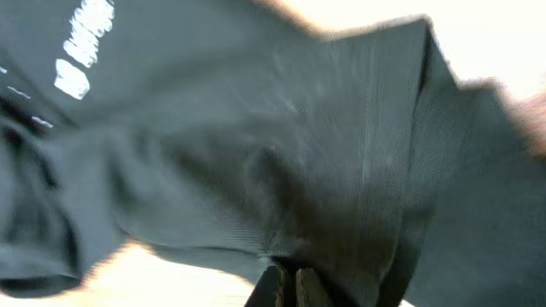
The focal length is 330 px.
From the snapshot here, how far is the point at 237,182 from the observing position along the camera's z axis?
7.62 inches

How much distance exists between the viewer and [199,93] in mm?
205

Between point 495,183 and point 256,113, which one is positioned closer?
point 495,183

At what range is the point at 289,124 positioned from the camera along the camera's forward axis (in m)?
0.175

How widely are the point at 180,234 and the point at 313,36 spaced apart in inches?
5.93

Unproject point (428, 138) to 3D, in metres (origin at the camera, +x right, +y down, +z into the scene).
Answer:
(0.065, -0.006, 0.136)

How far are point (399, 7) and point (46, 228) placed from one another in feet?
1.044

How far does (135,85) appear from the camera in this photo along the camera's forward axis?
237 millimetres

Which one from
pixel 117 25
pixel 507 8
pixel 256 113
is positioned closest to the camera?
pixel 507 8

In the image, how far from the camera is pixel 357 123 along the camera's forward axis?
0.151 m

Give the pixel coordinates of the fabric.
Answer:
[302, 187]

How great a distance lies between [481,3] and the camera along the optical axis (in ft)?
0.420

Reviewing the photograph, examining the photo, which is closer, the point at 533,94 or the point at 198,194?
the point at 533,94

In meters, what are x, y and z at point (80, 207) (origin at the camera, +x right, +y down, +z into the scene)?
(-0.156, 0.044, 0.276)

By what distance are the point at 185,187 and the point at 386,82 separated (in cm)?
13.5

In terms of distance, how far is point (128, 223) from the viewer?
0.816 ft

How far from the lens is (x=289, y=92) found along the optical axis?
172 millimetres

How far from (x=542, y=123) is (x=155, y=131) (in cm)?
21.3
